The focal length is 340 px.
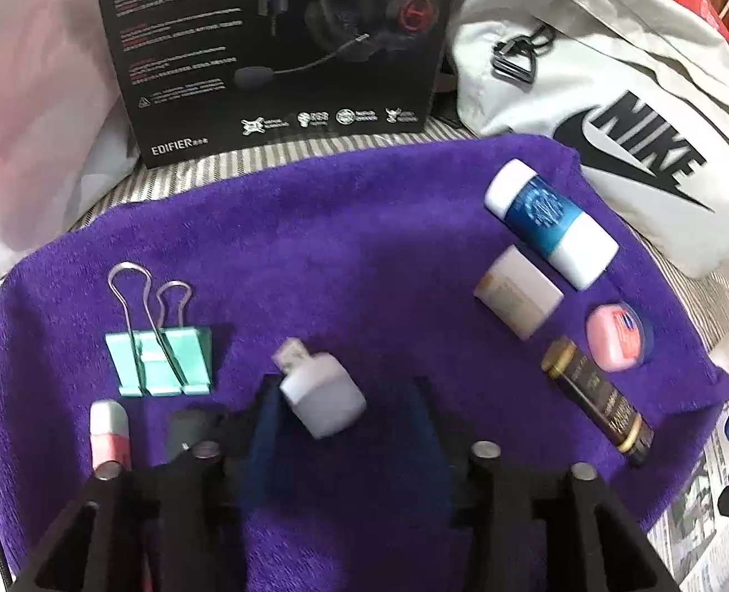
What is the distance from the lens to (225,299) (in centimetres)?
14.2

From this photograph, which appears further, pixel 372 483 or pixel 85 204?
pixel 85 204

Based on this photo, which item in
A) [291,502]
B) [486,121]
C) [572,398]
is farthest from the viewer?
[486,121]

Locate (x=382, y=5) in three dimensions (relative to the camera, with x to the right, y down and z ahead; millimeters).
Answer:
(14, -171, 148)

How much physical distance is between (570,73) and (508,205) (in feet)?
0.404

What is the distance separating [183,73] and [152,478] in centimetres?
20.2

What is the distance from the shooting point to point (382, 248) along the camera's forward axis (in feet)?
0.545

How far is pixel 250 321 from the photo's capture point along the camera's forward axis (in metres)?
0.138

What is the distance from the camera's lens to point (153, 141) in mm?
176

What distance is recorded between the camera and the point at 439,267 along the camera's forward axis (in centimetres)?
16.4

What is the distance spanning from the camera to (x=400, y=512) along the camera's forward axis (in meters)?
0.105

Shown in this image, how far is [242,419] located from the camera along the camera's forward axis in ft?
0.295

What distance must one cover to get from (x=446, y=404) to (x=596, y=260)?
0.344 ft

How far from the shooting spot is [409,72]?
195 mm

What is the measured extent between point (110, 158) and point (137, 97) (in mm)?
47

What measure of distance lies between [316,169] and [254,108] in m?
0.085

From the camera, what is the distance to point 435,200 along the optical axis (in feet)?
0.597

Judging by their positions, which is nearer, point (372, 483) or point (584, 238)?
point (372, 483)

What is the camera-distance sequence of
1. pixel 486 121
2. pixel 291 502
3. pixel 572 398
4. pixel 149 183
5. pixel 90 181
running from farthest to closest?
pixel 486 121 → pixel 149 183 → pixel 90 181 → pixel 572 398 → pixel 291 502

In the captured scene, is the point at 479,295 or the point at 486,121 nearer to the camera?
the point at 479,295

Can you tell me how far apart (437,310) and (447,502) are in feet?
0.313

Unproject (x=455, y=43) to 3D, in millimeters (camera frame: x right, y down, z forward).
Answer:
(70, -186, 195)

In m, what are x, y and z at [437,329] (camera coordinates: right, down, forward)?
(0.032, 0.014, 0.146)
